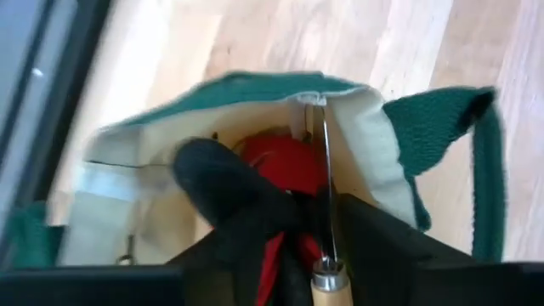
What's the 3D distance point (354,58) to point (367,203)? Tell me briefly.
Roughly 17.3cm in a straight line.
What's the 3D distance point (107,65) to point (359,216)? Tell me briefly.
Roughly 27.9cm in a straight line.
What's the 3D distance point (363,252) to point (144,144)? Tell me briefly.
Roughly 9.3cm in a straight line.
